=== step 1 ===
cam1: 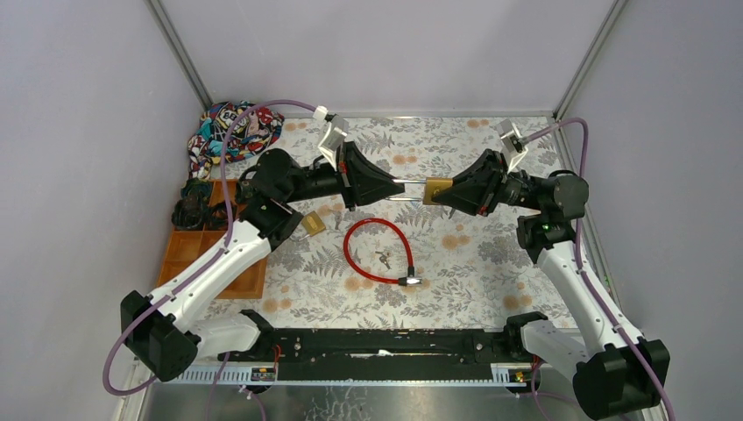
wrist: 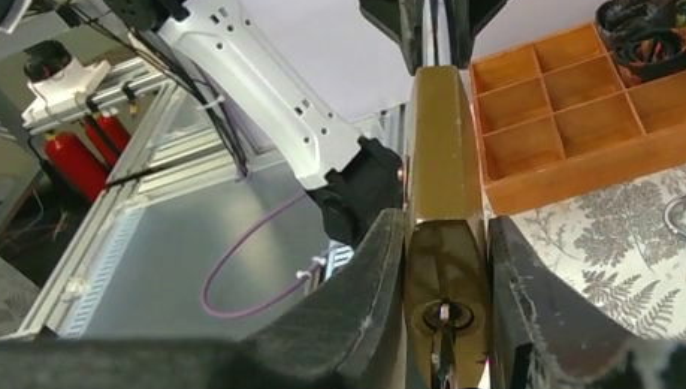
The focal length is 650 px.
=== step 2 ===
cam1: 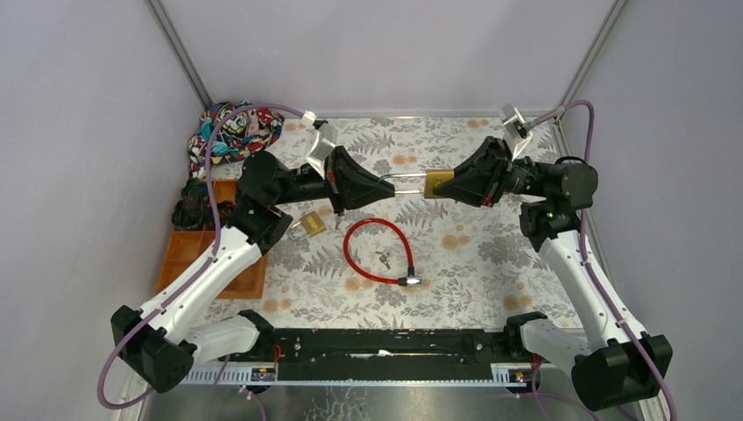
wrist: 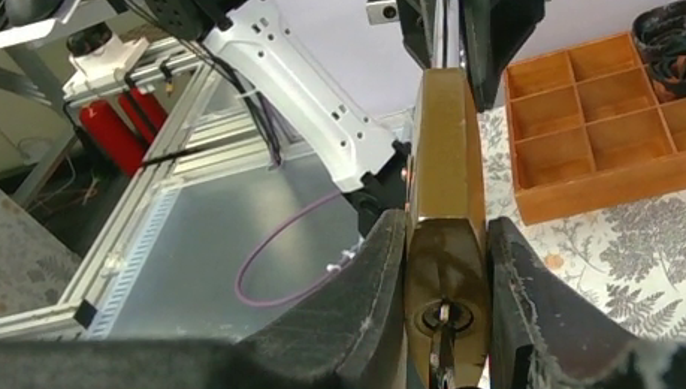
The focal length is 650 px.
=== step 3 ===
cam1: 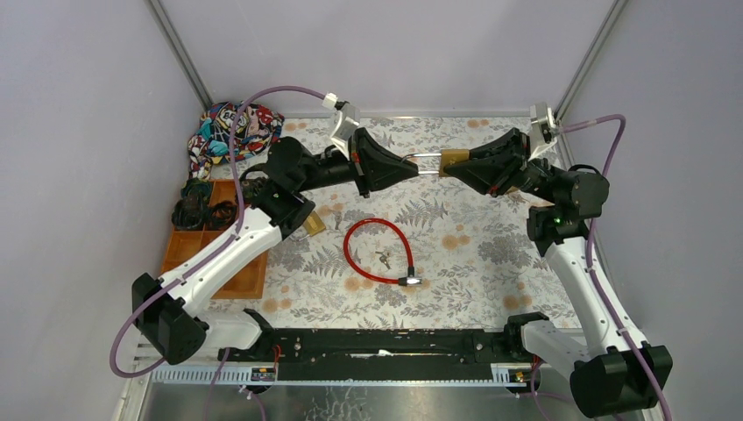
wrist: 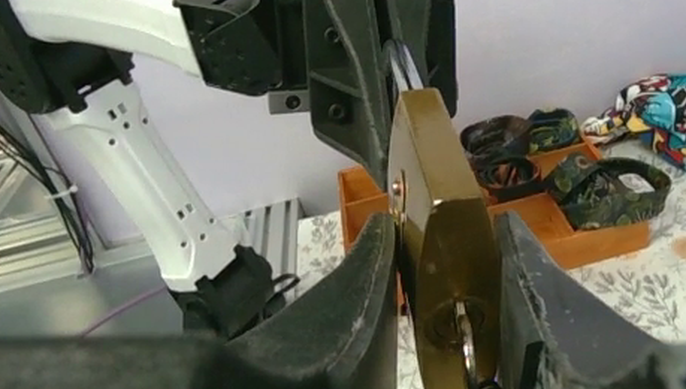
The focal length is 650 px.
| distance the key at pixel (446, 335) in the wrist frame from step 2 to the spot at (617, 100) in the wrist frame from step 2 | 69.9 centimetres |
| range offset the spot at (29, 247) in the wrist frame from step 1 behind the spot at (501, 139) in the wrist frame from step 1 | 214.8 centimetres |
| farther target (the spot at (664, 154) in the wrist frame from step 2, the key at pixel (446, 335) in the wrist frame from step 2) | the spot at (664, 154) in the wrist frame from step 2 |
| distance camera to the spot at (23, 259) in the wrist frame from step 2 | 251.9 centimetres |
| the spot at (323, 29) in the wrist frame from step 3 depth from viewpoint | 24.3 centimetres |
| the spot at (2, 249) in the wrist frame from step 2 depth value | 245.4 centimetres |
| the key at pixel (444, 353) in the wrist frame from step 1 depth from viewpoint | 12.1 centimetres |
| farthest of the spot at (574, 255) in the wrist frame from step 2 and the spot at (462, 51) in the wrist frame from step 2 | the spot at (574, 255) in the wrist frame from step 2 |
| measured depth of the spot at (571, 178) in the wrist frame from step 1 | 63.0 centimetres |
